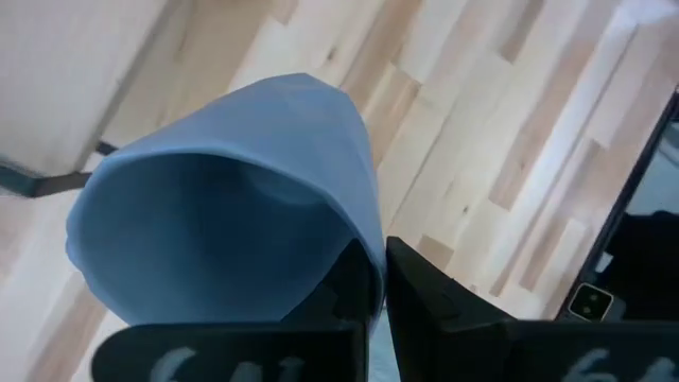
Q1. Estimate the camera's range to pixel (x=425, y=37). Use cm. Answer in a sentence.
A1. The distance between the lens and pixel (x=425, y=37) is 37.8cm.

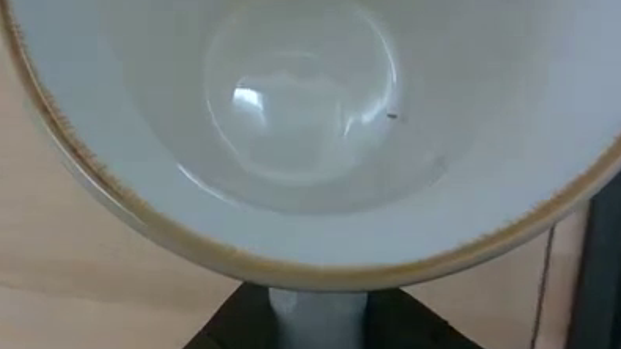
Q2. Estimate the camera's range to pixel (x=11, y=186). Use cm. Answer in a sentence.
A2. The distance between the lens and pixel (x=11, y=186) is 18.8cm.

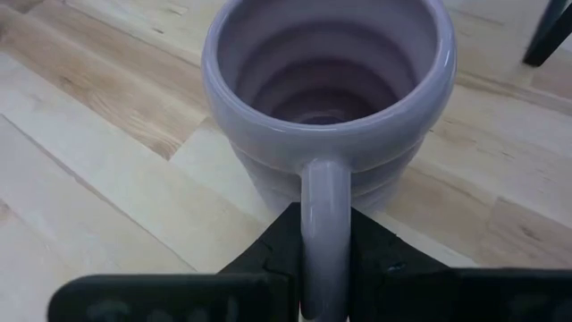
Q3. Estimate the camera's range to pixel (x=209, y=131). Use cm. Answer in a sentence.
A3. The distance between the lens and pixel (x=209, y=131) is 21.4cm.

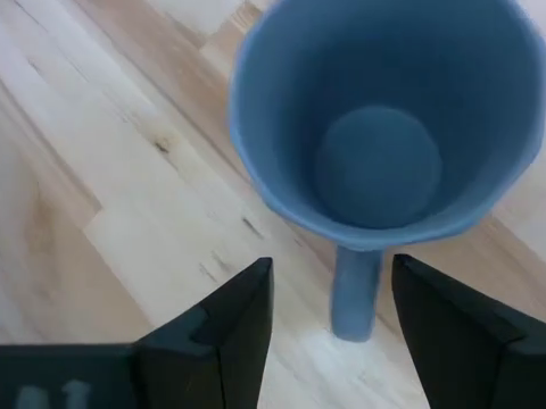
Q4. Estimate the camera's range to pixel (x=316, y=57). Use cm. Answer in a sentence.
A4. The distance between the lens and pixel (x=316, y=57) is 13.6cm.

